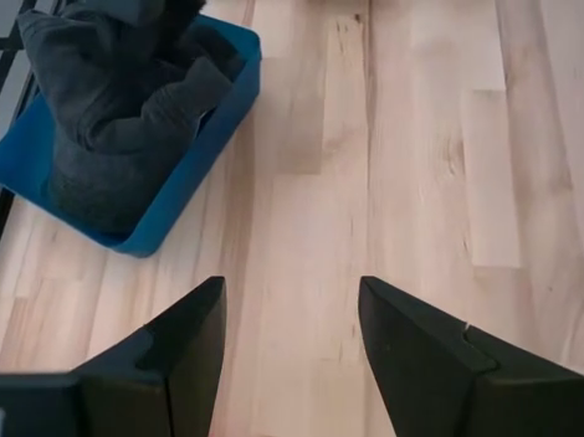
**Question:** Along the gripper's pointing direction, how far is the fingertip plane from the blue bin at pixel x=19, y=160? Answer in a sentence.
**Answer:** Projected onto the approach axis, the distance from the fingertips to the blue bin at pixel x=19, y=160 comes to 13.0 in.

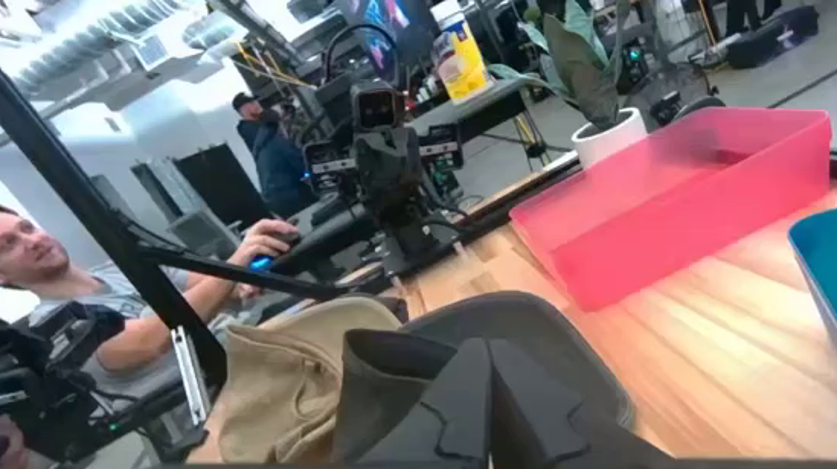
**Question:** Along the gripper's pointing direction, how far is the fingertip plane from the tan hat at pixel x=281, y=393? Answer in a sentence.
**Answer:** Projected onto the approach axis, the distance from the fingertips to the tan hat at pixel x=281, y=393 comes to 12.4 in.

